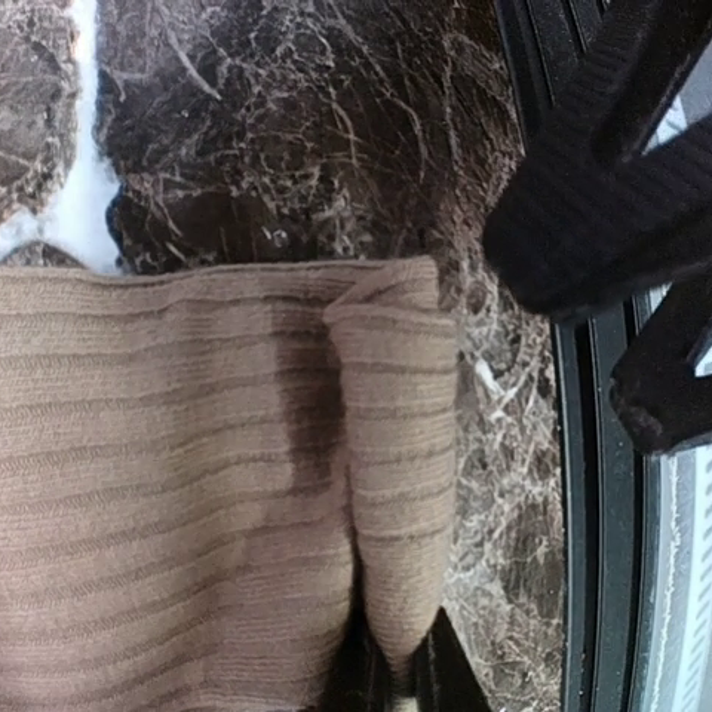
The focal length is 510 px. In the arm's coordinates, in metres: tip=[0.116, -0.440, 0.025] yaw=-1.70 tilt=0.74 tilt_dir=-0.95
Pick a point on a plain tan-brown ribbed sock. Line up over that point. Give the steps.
Plain tan-brown ribbed sock: pixel (162, 453)
Spot straight below the gripper: (368, 603)
Offset right in the image ~ -0.042 m
Offset up in the image ~ 0.037 m
Image right, in the arm's axes = (cos(yaw), sin(yaw)) = (cos(-1.70), sin(-1.70)) = (-0.129, -0.992)
Image up, in the arm's axes = (-sin(yaw), cos(yaw)) = (0.992, -0.129)
Move = offset right * image right + offset up * image up = -0.042 * (-0.129, -0.992) + 0.037 * (0.992, -0.129) = (0.042, 0.037) m
Target = tip + move = (0.116, -0.440) + (0.042, 0.037) = (0.158, -0.403) m
Length of the move = sqrt(0.042**2 + 0.037**2) = 0.056 m
Lined up before moving (within 0.02 m)? 0.056 >= 0.02, so no
